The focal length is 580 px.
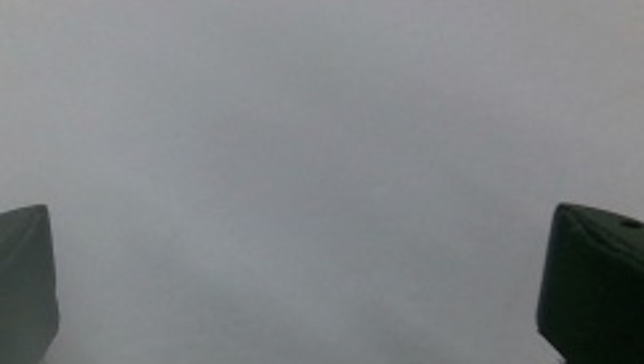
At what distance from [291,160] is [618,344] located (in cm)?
9.4

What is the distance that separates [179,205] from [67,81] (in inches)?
2.02

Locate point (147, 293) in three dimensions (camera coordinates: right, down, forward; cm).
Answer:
(-4.2, 2.7, 13.5)

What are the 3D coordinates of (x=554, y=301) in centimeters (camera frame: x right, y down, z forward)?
(3.7, 1.9, 9.7)

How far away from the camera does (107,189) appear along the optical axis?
145 mm

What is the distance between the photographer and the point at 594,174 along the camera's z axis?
0.18 m

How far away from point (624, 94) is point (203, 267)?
142 mm

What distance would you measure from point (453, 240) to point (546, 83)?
0.07m

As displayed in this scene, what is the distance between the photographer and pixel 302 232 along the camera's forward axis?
0.15 m

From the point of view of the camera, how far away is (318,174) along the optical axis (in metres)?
0.16

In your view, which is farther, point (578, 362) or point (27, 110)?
point (27, 110)

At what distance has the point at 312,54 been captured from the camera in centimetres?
17.8

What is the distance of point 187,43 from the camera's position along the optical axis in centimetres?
17.2

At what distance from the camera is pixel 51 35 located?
6.46 inches

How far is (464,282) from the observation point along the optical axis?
0.15 meters

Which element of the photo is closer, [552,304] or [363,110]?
[552,304]

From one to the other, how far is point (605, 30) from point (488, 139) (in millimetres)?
66

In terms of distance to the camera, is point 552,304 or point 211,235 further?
point 211,235

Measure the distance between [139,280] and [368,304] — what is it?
0.186ft

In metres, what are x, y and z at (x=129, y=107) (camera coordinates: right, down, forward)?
(-0.055, -0.021, 0.158)

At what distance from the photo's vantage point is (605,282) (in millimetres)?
87
